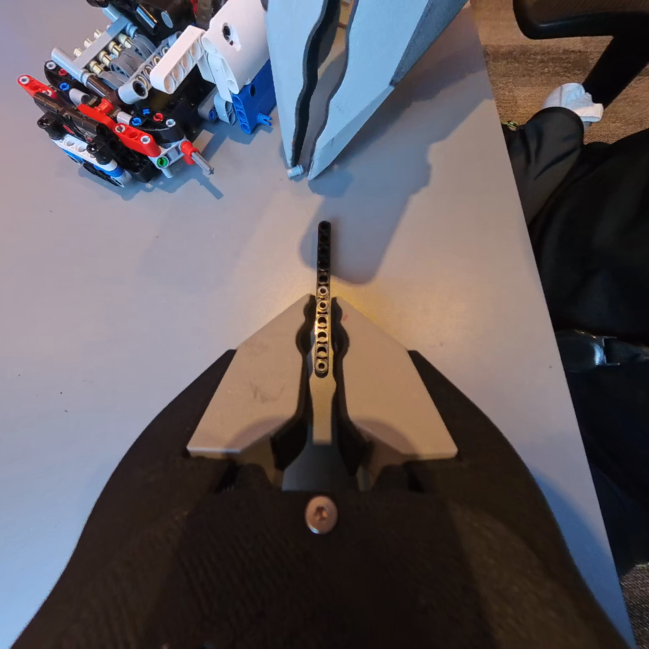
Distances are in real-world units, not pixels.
The direct distance between the spot at pixel 124,23 and the spot at pixel 464,356 works out to 26 cm.
Relative to the camera, the spot at pixel 363,127 sits at a depth of 18 cm.
The depth of the spot at pixel 195,644 is 4 cm.
As the crow flies, the spot at pixel 4,50 to the spot at pixel 588,521 is 45 cm.
